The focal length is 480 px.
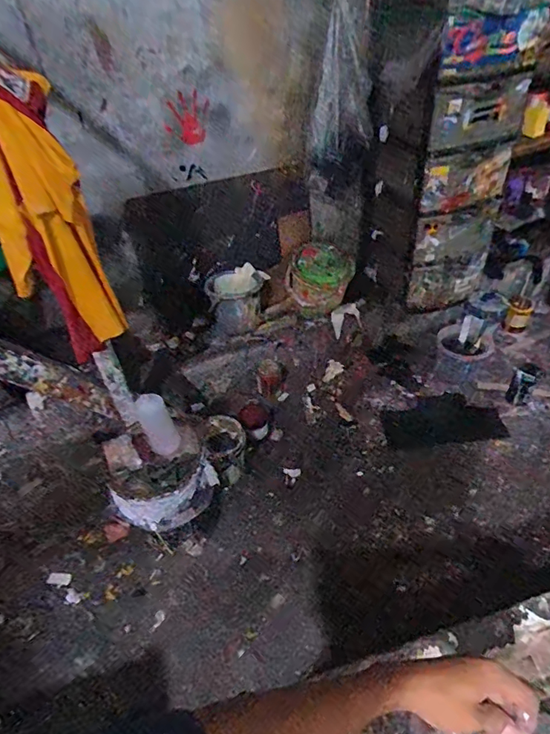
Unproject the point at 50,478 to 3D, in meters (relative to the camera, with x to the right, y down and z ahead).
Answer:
(-0.828, 0.416, 1.741)

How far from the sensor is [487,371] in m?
2.034

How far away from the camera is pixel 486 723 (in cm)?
45.8

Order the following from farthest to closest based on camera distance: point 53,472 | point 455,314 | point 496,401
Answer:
point 455,314, point 496,401, point 53,472

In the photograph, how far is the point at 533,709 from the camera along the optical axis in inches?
17.85

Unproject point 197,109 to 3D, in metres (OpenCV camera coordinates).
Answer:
(-0.284, -0.942, 1.844)

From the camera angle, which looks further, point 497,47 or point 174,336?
point 174,336

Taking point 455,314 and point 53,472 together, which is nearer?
point 53,472

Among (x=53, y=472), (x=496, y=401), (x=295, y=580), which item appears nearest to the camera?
(x=295, y=580)

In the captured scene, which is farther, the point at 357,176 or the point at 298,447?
the point at 357,176

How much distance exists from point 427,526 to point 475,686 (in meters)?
1.203

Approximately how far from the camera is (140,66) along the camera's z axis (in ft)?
5.460

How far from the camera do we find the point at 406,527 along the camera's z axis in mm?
1571

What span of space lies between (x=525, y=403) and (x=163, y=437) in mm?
1482

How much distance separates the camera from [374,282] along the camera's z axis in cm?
210.9

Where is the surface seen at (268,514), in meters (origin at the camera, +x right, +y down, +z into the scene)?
(-0.022, 0.510, 1.609)

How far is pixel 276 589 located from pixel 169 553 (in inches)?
14.28

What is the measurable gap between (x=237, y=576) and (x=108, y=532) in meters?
0.453

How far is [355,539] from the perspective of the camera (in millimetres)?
1536

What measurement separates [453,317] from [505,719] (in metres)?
1.910

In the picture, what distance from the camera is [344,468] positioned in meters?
1.802

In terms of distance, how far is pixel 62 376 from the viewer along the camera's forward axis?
4.385 ft

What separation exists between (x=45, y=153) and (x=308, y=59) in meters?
1.335
